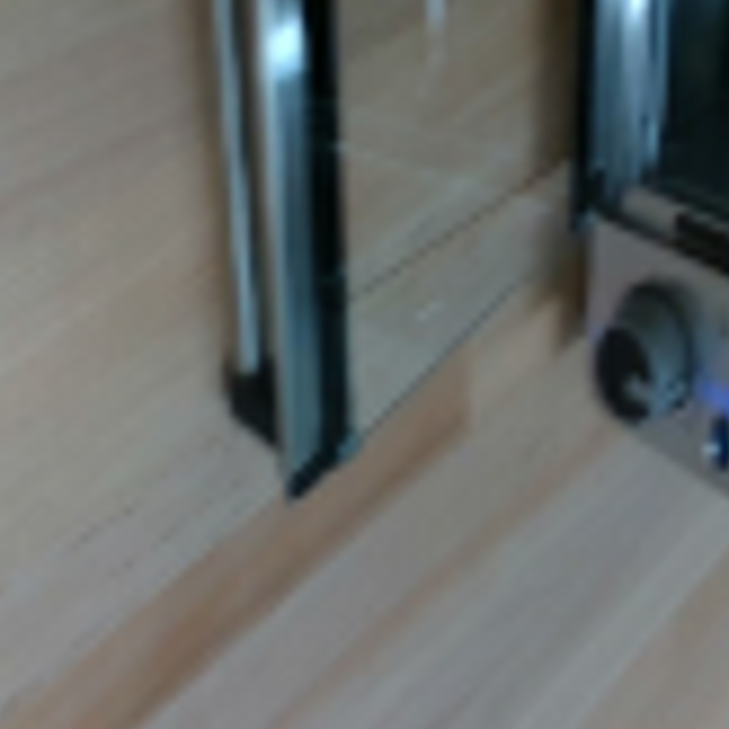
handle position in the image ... (280, 137)
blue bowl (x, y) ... Not in the image
